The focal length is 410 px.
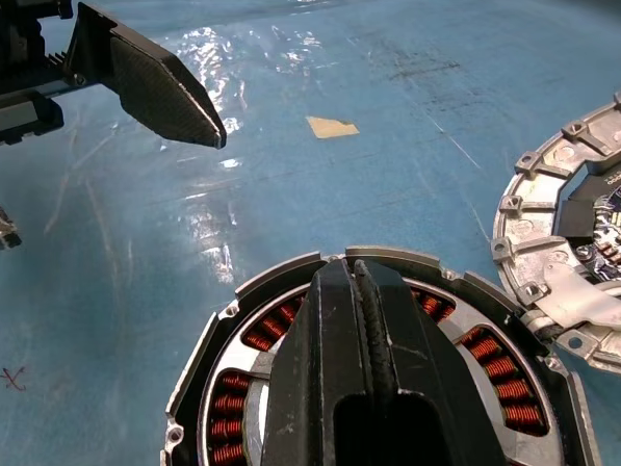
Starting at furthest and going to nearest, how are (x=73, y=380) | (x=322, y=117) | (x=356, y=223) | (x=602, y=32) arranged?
1. (x=602, y=32)
2. (x=322, y=117)
3. (x=356, y=223)
4. (x=73, y=380)

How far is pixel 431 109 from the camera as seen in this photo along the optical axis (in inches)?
9.93

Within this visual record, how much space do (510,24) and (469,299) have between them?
31.7 cm

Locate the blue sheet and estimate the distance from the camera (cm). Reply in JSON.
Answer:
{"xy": [11, 377], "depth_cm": 13.9}

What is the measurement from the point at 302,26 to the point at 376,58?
90mm

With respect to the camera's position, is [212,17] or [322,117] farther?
[212,17]

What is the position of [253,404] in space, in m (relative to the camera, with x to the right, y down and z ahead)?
(-0.014, 0.041, 0.098)

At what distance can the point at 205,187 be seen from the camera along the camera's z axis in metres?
0.207

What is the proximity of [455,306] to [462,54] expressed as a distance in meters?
0.253

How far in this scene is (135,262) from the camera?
0.174m

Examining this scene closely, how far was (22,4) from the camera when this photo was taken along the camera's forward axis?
0.420 feet

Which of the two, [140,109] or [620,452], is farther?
[140,109]

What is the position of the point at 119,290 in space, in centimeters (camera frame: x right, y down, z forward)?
(-7.7, 2.3, 16.4)

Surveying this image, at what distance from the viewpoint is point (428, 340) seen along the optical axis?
69 millimetres

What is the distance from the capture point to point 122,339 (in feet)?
0.486

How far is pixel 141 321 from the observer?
15.3cm

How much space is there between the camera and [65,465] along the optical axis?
0.119m

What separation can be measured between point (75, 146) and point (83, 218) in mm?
69
